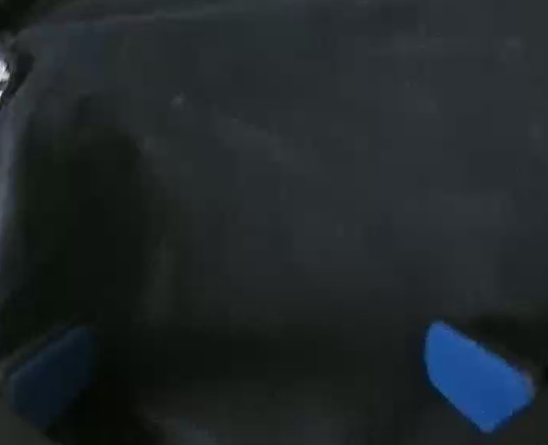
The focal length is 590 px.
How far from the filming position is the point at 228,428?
5.64 inches

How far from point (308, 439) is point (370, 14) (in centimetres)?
18.9

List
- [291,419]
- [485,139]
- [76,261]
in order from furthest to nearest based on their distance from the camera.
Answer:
[485,139] > [76,261] > [291,419]

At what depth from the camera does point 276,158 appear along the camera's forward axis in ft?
0.657

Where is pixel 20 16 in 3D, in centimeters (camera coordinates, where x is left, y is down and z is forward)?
(13.1, -10.5, 26.8)

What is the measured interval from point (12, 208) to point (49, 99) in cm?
6.3

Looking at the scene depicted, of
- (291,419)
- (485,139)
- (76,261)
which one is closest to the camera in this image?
(291,419)

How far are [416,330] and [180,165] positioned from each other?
98mm

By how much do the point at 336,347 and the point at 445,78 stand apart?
123 millimetres

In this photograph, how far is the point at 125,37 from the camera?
25.2 centimetres

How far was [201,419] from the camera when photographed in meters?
0.145

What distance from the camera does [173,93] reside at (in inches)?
8.89

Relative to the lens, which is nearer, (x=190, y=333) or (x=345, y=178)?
(x=190, y=333)

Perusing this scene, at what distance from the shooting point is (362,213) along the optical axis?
183 millimetres

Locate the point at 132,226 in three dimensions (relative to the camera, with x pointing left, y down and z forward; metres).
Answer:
(0.046, 0.001, 0.186)

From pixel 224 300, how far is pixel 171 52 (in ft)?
0.411

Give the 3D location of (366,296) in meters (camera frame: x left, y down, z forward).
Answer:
(-0.026, 0.021, 0.165)

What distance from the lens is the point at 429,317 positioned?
15.8 cm

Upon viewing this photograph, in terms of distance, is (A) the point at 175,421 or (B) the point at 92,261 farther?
(B) the point at 92,261

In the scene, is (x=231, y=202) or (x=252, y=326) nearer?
(x=252, y=326)

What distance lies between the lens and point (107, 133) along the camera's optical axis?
21.3 centimetres

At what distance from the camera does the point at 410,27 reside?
244 mm

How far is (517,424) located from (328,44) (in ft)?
0.636
